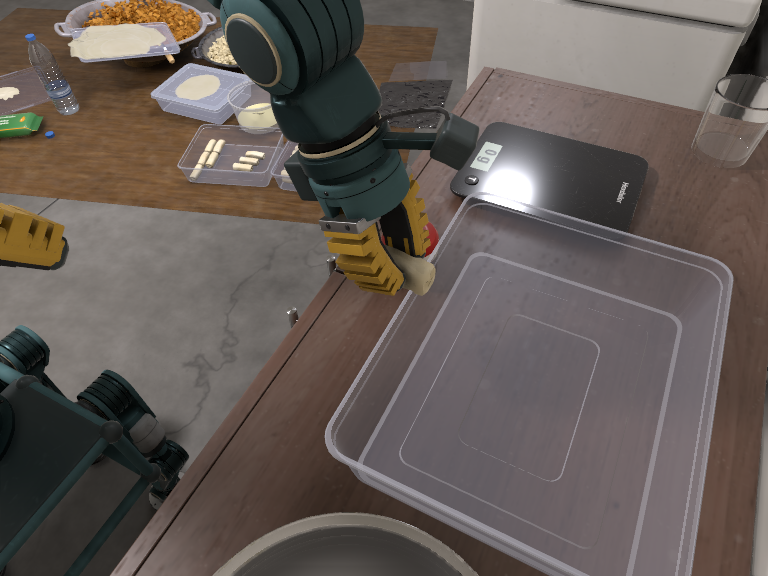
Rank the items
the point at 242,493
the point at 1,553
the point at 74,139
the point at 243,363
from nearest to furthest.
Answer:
the point at 242,493, the point at 1,553, the point at 243,363, the point at 74,139

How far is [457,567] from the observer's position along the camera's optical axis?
1.130ft

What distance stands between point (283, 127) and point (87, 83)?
257.2 cm

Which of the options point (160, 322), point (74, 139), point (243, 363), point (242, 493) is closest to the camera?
point (242, 493)

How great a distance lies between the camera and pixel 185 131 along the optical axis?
220.0 centimetres

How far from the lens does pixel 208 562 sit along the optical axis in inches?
17.35

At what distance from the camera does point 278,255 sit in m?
1.751

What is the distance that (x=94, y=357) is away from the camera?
1.528 m

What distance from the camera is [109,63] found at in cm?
256.9

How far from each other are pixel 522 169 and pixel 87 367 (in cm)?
132.7

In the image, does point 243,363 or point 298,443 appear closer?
point 298,443

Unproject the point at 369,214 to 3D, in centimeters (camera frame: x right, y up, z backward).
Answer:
(-1.0, 5.2, -39.2)

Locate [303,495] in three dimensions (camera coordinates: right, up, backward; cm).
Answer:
(-6.9, -17.9, -47.2)

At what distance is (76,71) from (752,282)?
9.302 ft

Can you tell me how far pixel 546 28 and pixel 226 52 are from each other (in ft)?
5.656

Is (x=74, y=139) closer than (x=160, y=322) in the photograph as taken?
No

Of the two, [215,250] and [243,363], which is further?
[215,250]

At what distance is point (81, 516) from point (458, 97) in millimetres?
1953

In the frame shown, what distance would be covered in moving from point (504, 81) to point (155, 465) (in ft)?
2.933

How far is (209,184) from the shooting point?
6.512ft

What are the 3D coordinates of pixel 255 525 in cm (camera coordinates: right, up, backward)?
(-10.7, -19.8, -45.8)

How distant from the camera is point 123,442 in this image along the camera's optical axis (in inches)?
34.51

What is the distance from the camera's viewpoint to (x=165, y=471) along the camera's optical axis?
3.451ft
